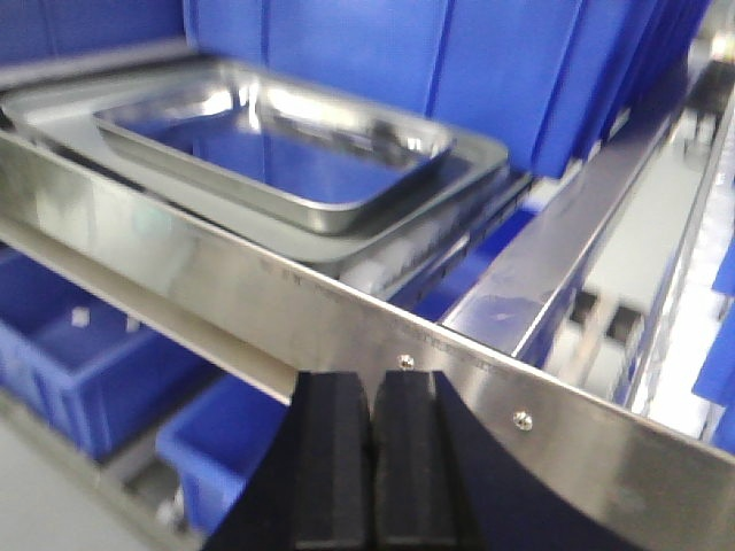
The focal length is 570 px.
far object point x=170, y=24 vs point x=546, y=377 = point x=170, y=24
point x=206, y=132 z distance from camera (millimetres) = 500
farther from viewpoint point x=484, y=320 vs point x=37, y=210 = point x=37, y=210
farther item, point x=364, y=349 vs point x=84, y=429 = point x=84, y=429
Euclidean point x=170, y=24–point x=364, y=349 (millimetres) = 546
